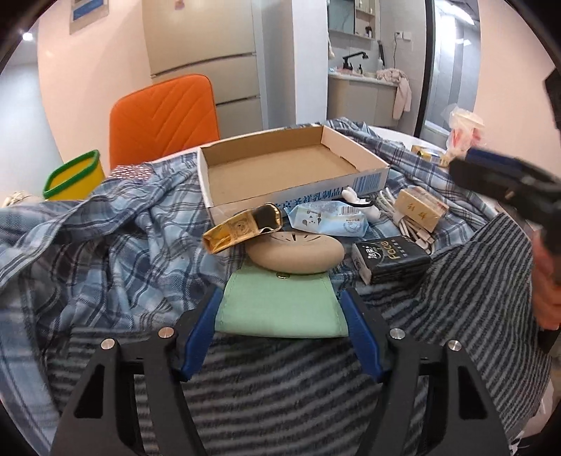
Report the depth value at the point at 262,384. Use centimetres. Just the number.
9.6

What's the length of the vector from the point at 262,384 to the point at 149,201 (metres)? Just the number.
0.270

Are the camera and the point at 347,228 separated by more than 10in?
No.

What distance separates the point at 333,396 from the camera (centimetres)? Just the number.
8.7

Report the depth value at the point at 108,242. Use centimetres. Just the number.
19.6

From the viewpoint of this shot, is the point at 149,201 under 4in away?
No.

